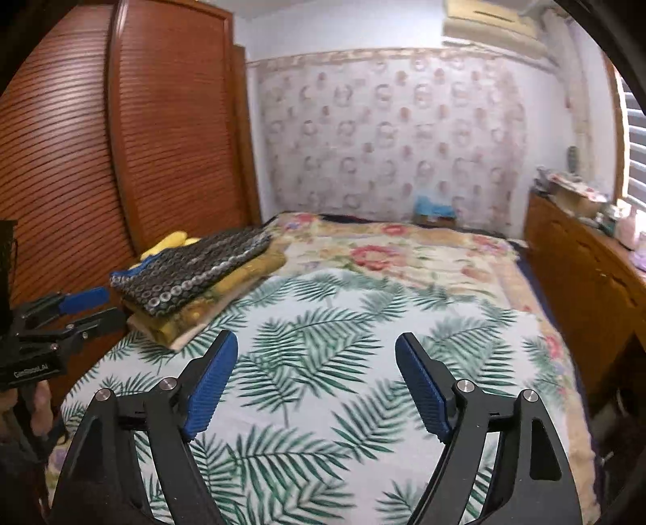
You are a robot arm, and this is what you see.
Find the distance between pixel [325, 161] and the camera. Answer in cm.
197.5 cm

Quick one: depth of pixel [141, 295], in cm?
29.7 cm

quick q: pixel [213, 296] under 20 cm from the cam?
No

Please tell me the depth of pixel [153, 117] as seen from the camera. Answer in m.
0.680 m

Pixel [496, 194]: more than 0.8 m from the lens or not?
Yes

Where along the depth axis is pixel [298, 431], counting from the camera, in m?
0.218 m

